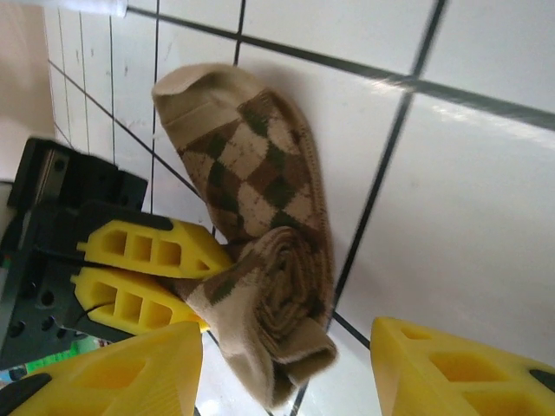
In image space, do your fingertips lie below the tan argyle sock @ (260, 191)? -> yes
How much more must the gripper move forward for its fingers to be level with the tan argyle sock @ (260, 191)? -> roughly 7.5 centimeters
